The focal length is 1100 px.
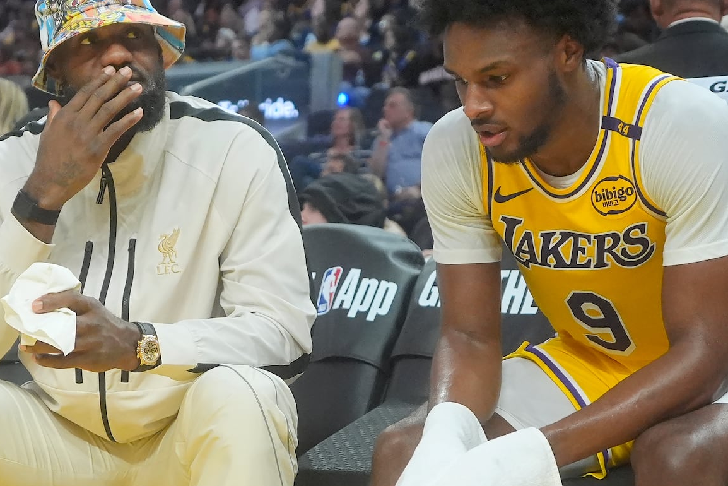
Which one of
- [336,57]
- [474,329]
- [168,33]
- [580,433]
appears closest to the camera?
[580,433]

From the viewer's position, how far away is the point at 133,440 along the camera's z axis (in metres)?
2.19

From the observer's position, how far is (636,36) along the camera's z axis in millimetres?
5452

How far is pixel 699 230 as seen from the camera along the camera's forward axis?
1.79 meters

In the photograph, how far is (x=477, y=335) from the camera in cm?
202

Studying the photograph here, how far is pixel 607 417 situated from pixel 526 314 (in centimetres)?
100

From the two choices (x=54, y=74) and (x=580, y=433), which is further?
(x=54, y=74)

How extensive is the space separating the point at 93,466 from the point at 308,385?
2.42 feet

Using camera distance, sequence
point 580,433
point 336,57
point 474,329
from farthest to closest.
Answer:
1. point 336,57
2. point 474,329
3. point 580,433

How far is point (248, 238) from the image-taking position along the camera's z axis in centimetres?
223

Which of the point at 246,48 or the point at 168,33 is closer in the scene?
the point at 168,33

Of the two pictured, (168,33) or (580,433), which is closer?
(580,433)

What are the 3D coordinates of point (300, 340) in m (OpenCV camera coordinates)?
(-0.13, 0.19, 2.20)

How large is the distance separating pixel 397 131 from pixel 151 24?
144 inches

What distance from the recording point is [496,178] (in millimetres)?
2010

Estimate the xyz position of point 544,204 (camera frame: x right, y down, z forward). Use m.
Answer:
(0.32, -0.07, 1.96)

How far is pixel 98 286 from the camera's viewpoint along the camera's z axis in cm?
223

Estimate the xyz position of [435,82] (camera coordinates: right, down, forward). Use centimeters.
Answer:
(42, -95, 651)

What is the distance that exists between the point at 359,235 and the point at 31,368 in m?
1.04

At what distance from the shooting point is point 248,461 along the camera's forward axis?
6.15 feet

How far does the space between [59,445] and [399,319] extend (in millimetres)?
981

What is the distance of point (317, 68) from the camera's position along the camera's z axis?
6.77m

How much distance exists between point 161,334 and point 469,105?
2.30ft
